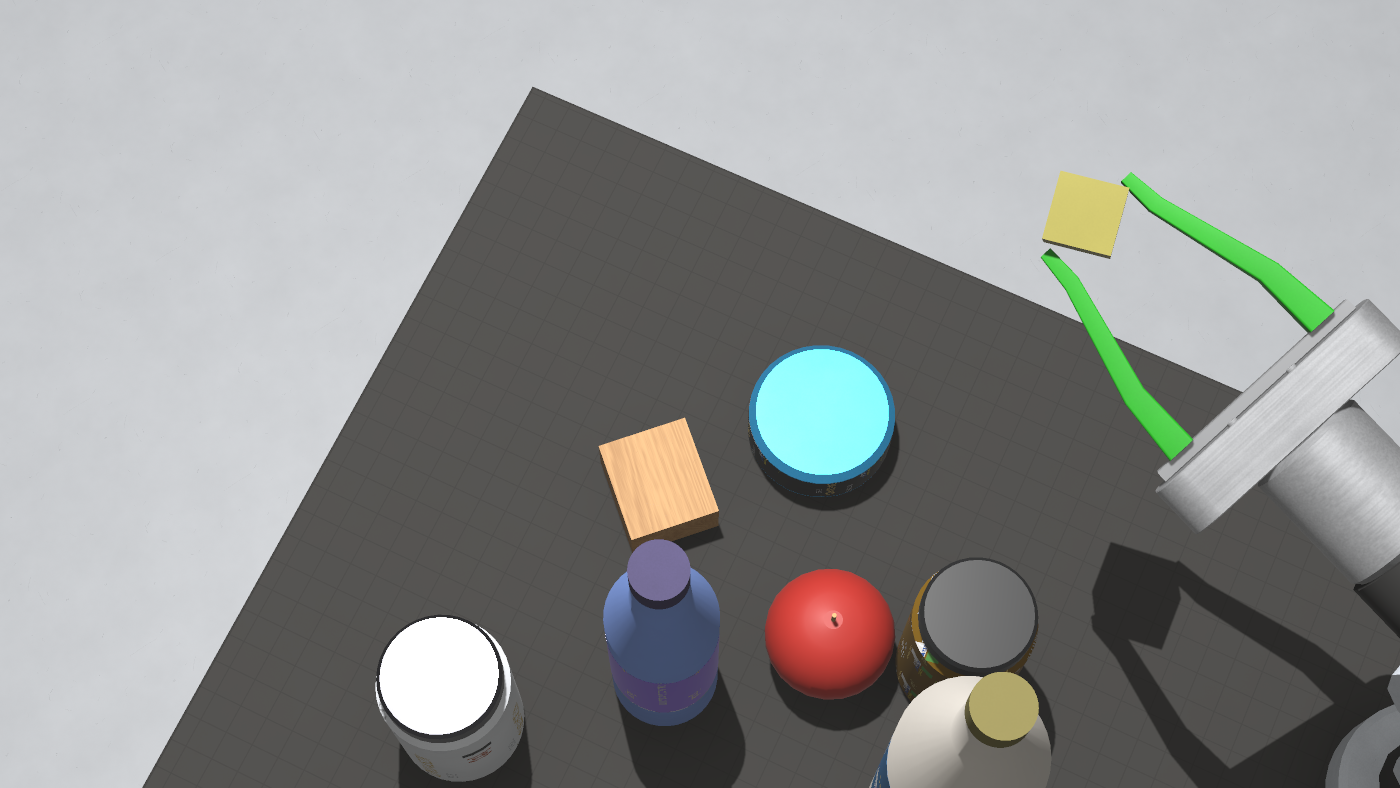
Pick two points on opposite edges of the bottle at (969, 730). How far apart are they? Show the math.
Physical size ≈ 7.1 cm
Opposite edges: (895, 730), (1045, 730)
Size in pixels = 1045 - 895 = 150 px
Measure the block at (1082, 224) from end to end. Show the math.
Physical size ≈ 3.2 cm
Opposite edges: (1076, 249), (1094, 179)
Size in pixels = sqrt((1094 - 1076)^2 + (249 - 179)^2) = 72 px
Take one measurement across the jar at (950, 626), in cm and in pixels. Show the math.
Physical size ≈ 7.8 cm
Opposite edges: (900, 639), (1036, 605)
Size in pixels = sqrt((1036 - 900)^2 + (639 - 605)^2) = 140 px
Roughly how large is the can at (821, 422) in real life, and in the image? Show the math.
Physical size ≈ 8.9 cm
Opposite edges: (821, 345), (821, 496)
Size in pixels = 496 - 345 = 151 px
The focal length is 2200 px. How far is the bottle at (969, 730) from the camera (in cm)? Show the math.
Distance = focal length * physical size / size in pixels = 2200 * 7.1 / 150 = 104.1 cm
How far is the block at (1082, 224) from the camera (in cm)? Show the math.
Distance = focal length * physical size / size in pixels = 2200 * 3.2 / 72 = 97.8 cm
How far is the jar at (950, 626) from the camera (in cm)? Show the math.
Distance = focal length * physical size / size in pixels = 2200 * 7.8 / 140 = 122.6 cm
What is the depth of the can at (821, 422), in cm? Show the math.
Distance = focal length * physical size / size in pixels = 2200 * 8.9 / 151 = 129.7 cm
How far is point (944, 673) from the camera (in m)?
1.15
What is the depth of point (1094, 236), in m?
0.97
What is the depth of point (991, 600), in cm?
114.1
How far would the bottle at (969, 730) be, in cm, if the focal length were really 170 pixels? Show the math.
Distance = focal length * physical size / size in pixels = 170 * 7.1 / 150 = 8.0 cm
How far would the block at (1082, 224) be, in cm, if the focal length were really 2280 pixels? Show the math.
Distance = focal length * physical size / size in pixels = 2280 * 3.2 / 72 = 101.3 cm
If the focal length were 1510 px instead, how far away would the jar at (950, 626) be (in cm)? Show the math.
Distance = focal length * physical size / size in pixels = 1510 * 7.8 / 140 = 84.1 cm
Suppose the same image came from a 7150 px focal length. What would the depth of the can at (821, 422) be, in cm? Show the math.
Distance = focal length * physical size / size in pixels = 7150 * 8.9 / 151 = 421.4 cm
